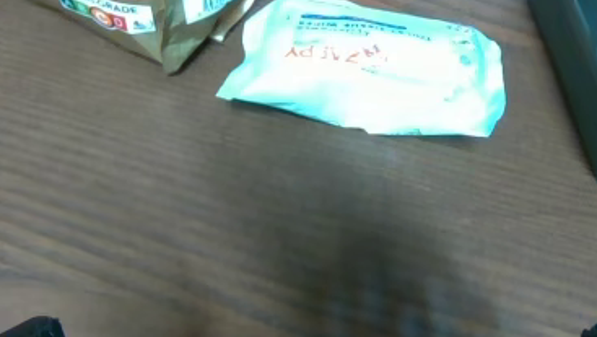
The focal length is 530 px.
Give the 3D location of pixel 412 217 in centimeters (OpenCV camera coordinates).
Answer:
(4.9, 2.1, 22.6)

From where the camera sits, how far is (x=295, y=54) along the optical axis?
23.5 centimetres

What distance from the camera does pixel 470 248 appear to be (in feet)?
0.719

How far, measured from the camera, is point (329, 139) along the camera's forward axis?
0.806 ft

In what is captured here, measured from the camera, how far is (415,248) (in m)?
0.218

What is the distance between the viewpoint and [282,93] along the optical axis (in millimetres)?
236

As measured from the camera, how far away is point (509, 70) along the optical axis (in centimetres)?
28.0

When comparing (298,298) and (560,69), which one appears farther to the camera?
(560,69)

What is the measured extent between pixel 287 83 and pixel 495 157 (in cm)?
10.4

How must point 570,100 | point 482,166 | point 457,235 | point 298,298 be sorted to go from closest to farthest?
point 298,298 → point 457,235 → point 482,166 → point 570,100

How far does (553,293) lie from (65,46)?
0.824 feet

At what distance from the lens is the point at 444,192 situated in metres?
0.233

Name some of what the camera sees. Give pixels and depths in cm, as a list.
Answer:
- brown wooden table (44, 196): 21.9 cm

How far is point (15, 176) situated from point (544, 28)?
281 mm

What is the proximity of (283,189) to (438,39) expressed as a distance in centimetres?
9.9

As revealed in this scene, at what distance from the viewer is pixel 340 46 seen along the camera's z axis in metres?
0.234

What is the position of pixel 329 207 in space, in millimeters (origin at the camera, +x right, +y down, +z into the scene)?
(13, 17, 226)

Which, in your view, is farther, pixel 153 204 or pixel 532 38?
pixel 532 38
